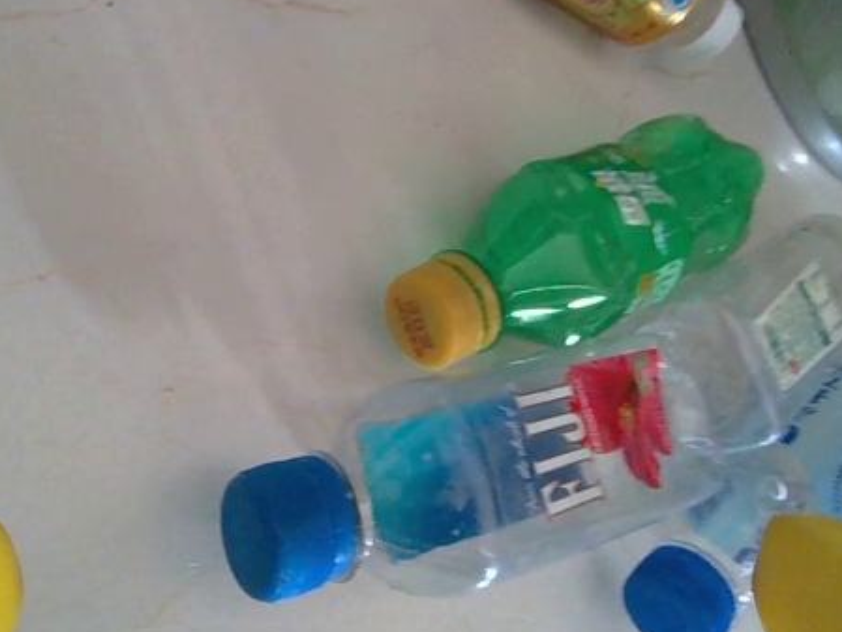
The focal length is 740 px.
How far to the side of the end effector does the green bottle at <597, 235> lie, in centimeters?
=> Right by 6.5cm
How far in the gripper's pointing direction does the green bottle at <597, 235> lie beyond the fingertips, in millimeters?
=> 137mm
